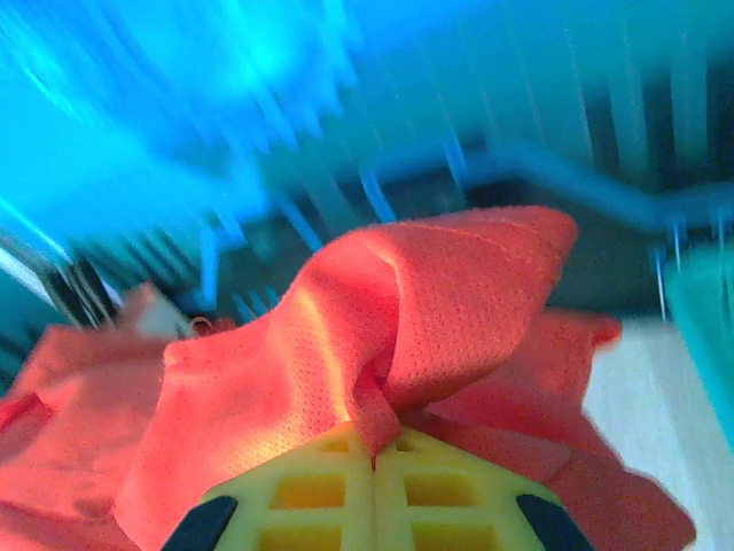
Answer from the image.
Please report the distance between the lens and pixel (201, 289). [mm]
746 mm
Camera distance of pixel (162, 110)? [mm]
500 mm
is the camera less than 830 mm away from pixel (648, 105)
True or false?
true
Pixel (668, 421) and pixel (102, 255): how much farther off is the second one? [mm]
299 mm
